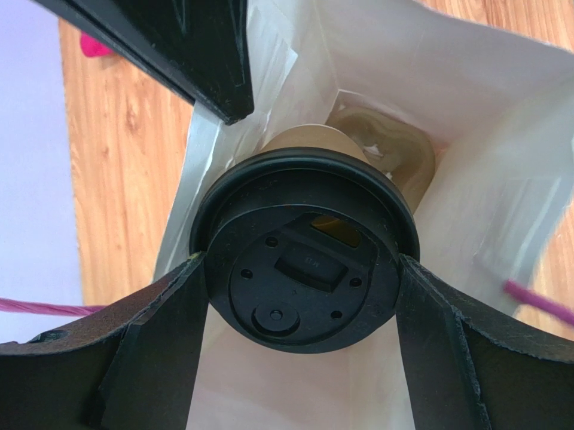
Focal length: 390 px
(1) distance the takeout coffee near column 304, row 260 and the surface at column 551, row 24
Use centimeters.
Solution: 35.9 cm
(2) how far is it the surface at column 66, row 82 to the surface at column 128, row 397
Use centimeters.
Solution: 72.5 cm
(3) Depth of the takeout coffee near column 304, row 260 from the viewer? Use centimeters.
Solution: 14.1 cm
